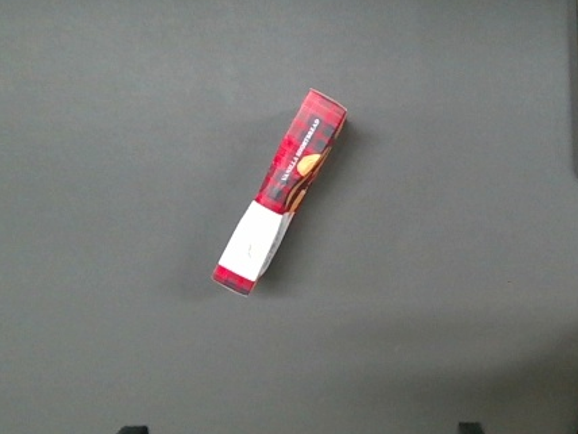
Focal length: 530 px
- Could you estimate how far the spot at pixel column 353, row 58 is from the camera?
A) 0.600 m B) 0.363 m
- A
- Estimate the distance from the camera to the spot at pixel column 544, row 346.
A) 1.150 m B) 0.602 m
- B
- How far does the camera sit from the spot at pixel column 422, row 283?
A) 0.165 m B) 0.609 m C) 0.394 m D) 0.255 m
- B
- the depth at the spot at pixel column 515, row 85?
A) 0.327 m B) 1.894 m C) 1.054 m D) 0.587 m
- D
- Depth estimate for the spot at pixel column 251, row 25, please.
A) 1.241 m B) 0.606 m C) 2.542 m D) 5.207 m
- B
